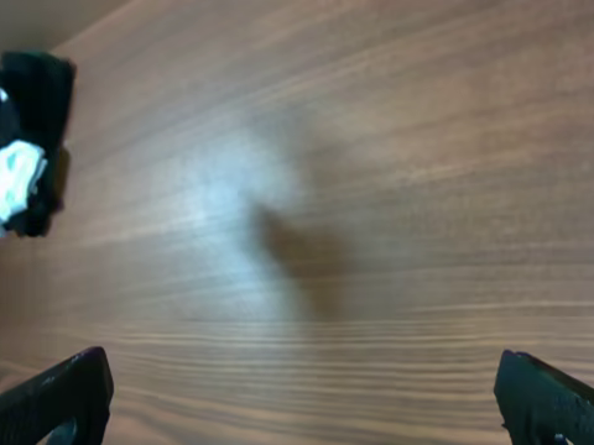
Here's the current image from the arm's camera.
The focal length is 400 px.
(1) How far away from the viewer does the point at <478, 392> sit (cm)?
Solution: 33.5 cm
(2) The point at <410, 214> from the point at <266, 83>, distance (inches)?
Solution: 9.4 in
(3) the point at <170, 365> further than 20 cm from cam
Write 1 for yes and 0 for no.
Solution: 1
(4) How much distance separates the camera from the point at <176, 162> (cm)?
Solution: 55.0 cm
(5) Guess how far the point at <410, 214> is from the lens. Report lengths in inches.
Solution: 15.0 in
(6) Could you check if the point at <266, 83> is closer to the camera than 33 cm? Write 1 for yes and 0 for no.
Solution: 0
